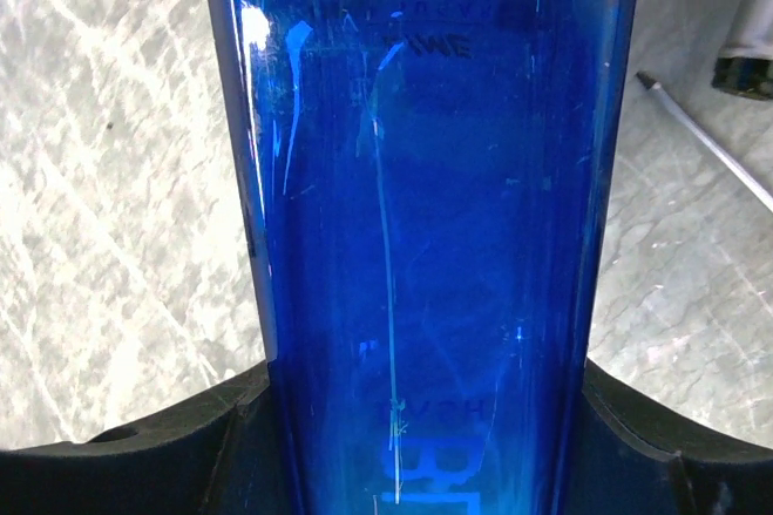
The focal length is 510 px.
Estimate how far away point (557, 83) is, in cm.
7.8
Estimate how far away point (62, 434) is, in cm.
36.1
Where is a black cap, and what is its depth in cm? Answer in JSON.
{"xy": [754, 79], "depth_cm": 19.4}
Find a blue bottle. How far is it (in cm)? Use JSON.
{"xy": [422, 112], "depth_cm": 7.8}
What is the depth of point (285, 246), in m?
0.09
